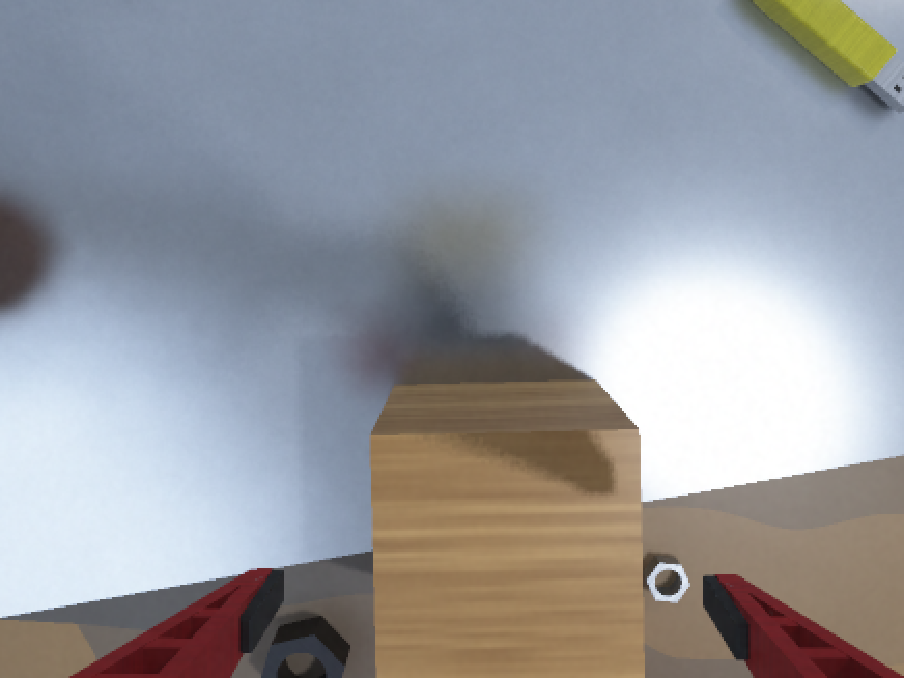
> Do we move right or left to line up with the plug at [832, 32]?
right
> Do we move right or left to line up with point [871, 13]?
right
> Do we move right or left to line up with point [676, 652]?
right
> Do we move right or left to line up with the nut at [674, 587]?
right
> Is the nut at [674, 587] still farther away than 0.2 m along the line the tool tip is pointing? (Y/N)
N
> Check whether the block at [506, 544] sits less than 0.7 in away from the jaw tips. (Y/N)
N
